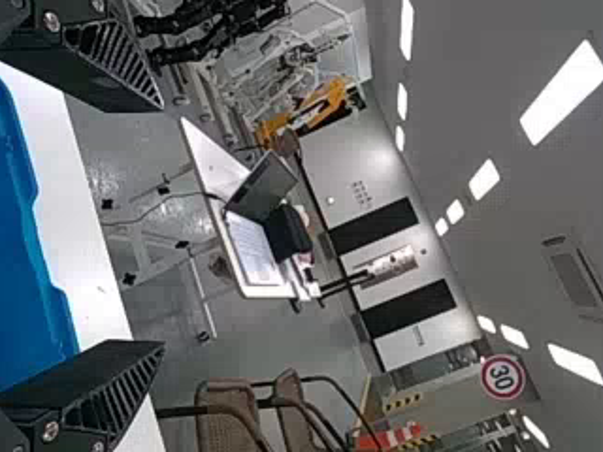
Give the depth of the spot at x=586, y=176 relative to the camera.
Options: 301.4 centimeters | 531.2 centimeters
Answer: 301.4 centimeters
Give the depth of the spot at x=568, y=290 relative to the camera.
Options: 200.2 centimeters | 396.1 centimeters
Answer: 396.1 centimeters
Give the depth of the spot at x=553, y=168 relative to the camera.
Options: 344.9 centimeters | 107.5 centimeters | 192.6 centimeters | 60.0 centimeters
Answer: 344.9 centimeters
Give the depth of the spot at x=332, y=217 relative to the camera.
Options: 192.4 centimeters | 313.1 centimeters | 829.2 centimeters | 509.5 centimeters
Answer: 829.2 centimeters
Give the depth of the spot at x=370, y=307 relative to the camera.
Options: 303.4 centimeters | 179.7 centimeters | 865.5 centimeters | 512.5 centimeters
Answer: 865.5 centimeters
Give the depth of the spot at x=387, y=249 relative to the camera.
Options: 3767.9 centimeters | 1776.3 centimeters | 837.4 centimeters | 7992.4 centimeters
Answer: 837.4 centimeters
